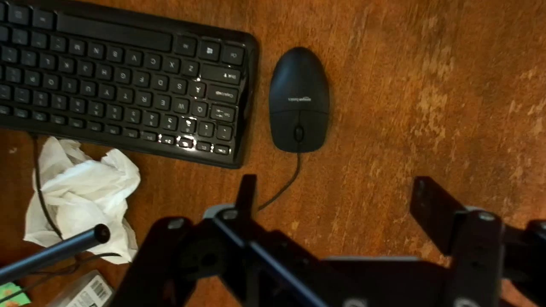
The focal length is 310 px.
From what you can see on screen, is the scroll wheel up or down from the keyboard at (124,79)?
down
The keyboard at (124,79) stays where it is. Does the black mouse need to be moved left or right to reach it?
left
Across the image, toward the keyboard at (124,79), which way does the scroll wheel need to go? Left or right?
left
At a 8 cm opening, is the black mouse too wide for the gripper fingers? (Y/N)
N
